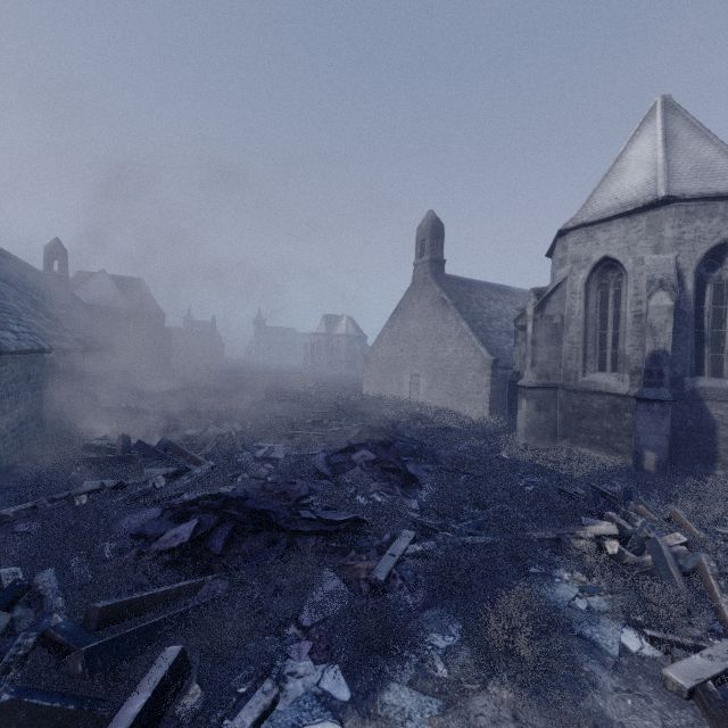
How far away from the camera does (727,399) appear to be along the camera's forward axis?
9477 mm

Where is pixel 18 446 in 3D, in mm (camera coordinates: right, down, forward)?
(-8840, 2112, 9320)

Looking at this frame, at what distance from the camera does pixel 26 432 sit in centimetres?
983

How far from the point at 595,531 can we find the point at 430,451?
4.95 m

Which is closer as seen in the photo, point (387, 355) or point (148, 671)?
point (148, 671)

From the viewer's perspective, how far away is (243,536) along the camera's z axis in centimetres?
491

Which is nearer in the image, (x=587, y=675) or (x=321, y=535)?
(x=587, y=675)

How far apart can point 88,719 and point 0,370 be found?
343 inches

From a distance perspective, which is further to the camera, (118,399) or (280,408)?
(118,399)

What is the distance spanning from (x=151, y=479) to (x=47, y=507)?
60.4 inches

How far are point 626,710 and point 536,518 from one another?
379 cm

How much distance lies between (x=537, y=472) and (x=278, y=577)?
690cm

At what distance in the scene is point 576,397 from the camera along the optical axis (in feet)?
37.9

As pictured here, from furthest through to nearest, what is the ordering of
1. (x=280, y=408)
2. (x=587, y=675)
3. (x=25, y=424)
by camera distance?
(x=280, y=408), (x=25, y=424), (x=587, y=675)

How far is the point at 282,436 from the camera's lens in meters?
12.8

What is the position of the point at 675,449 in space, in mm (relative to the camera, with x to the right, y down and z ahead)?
(8367, 2310, 9789)

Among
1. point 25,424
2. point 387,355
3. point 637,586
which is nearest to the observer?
point 637,586

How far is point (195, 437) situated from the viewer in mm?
11016

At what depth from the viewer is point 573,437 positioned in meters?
11.7

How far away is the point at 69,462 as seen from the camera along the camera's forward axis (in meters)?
7.98

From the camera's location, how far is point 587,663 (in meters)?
3.61

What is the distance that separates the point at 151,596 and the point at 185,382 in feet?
107

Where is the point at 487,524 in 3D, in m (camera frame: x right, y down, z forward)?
(2.21, 2.88, 6.52)
